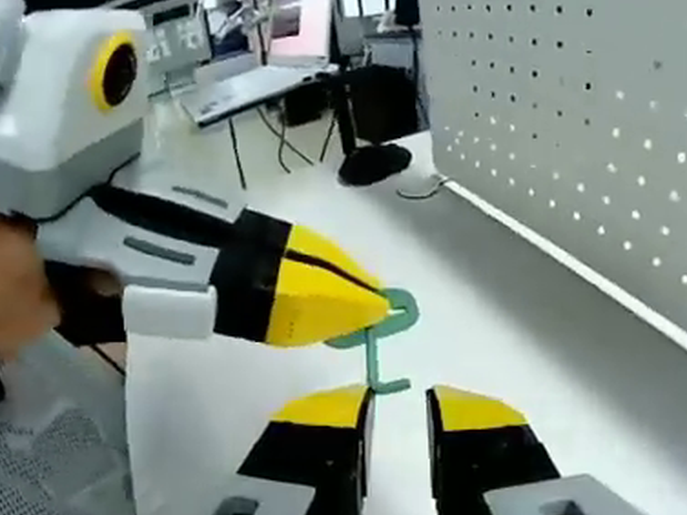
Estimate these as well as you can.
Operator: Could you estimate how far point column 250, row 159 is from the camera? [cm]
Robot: 293.8 centimetres
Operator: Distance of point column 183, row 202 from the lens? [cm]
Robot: 14.4 centimetres
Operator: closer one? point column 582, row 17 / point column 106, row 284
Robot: Point column 106, row 284
